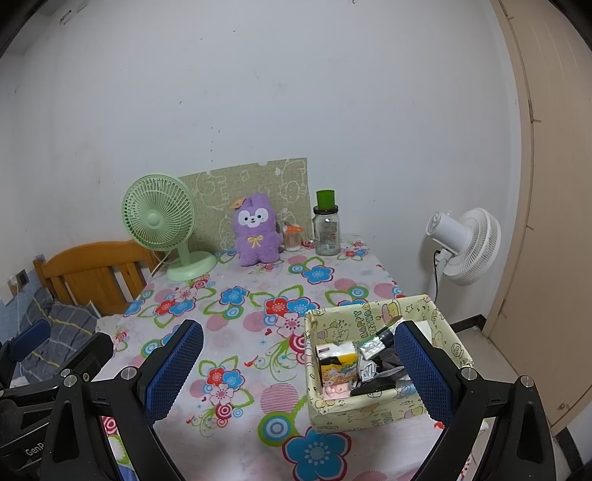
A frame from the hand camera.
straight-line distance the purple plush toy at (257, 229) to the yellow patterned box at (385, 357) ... 52cm.
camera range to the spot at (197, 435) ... 23cm.
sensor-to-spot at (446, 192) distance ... 81cm.
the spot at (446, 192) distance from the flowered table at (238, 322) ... 88cm.
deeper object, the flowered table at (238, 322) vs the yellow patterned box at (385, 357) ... The flowered table.
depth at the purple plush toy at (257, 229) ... 69cm.
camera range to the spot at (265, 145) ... 72cm.
